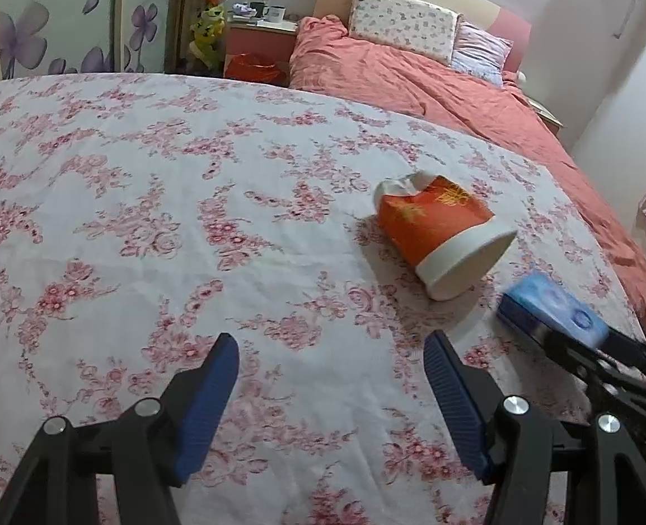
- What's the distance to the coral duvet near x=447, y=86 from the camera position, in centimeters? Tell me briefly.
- Looks like 145.9 centimetres.
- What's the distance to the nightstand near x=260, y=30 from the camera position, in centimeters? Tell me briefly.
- Looks like 155.7 centimetres.
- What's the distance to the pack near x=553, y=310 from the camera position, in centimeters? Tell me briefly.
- Looks like 17.1 centimetres.
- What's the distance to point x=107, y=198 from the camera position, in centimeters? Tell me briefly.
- Looks like 19.2 centimetres.
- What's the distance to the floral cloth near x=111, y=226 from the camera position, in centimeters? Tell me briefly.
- Looks like 18.0 centimetres.
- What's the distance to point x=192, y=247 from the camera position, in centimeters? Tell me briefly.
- Looks like 18.6 centimetres.
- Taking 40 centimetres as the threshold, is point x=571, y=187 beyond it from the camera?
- yes
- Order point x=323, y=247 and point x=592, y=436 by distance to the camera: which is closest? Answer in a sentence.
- It's point x=592, y=436.
